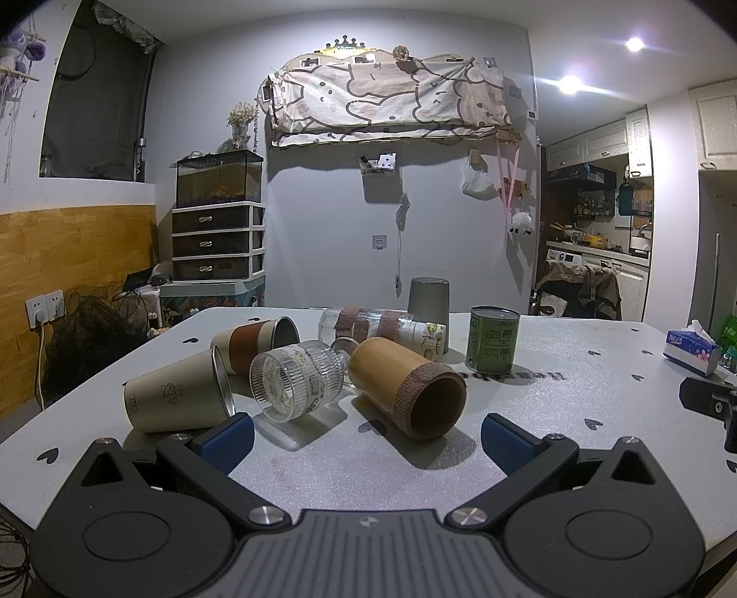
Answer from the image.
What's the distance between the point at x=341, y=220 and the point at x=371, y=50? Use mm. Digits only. 779
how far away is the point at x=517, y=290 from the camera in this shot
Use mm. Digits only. 1365
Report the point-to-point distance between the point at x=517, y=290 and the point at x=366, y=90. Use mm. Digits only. 1046
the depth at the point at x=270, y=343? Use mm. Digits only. 389
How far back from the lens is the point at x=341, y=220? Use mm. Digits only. 1321
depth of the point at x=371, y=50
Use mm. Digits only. 1066
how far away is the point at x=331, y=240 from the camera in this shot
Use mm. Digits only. 1346
